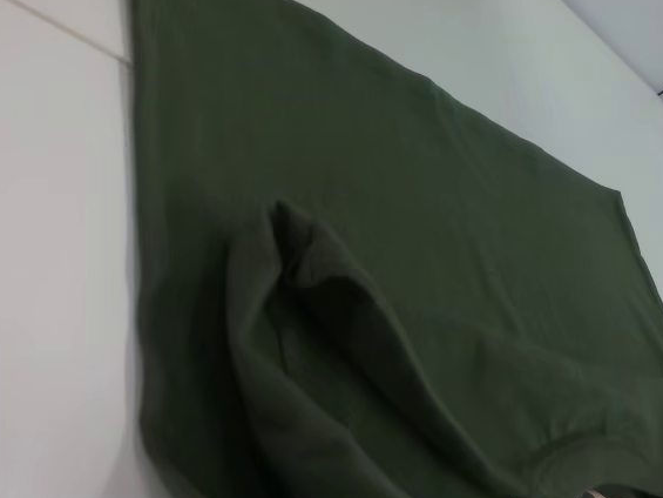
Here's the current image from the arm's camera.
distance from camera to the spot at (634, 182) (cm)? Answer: 77.8
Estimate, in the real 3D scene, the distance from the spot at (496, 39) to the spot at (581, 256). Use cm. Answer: 25.6
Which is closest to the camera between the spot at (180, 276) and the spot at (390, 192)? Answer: spot at (180, 276)
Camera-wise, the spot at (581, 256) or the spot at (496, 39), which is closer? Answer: spot at (581, 256)
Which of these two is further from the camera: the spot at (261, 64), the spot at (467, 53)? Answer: spot at (467, 53)
